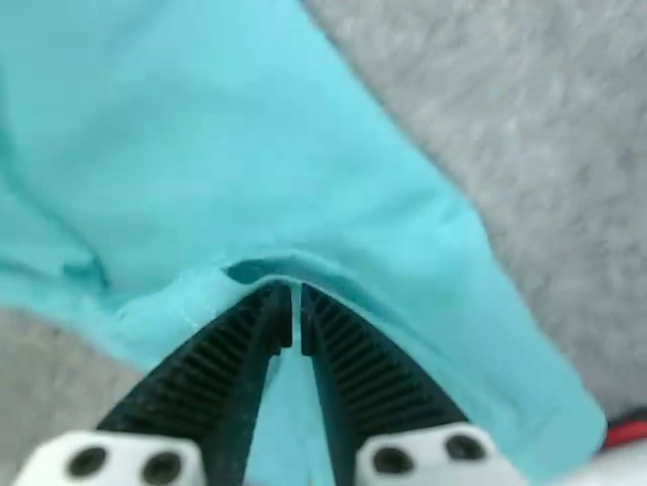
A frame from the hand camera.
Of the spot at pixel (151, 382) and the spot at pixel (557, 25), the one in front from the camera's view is the spot at pixel (151, 382).
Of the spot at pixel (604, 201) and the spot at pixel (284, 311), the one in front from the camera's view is the spot at pixel (284, 311).
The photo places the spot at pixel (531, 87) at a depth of 133 mm.
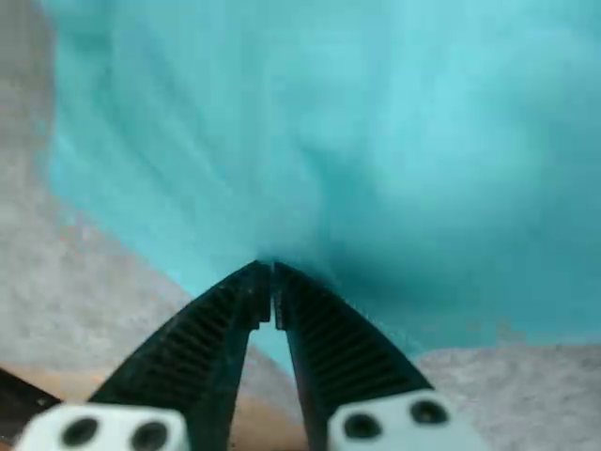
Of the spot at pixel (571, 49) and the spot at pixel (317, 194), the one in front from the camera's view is the spot at pixel (571, 49).
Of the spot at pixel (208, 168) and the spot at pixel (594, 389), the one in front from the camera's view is the spot at pixel (208, 168).
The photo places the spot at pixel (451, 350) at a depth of 134 mm.
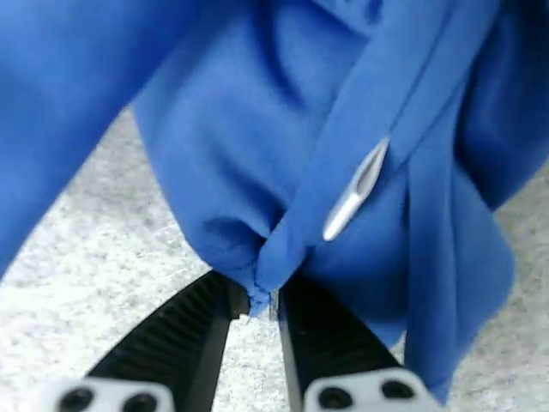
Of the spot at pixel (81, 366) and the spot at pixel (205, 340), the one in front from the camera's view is the spot at pixel (205, 340).
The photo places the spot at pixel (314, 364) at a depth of 84 mm.
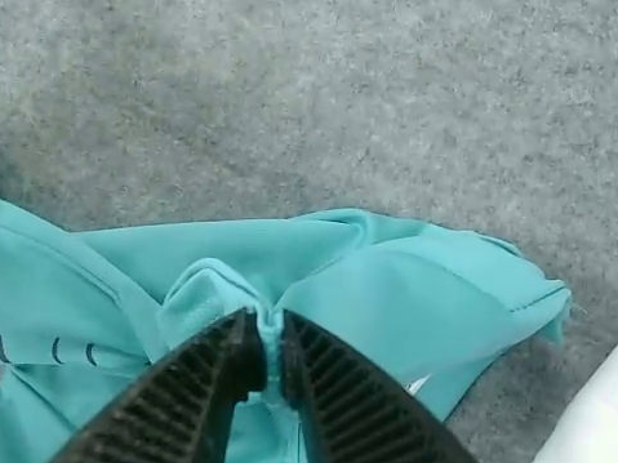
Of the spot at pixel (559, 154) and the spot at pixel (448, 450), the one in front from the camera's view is the spot at pixel (448, 450).
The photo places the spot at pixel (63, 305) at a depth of 208 mm.
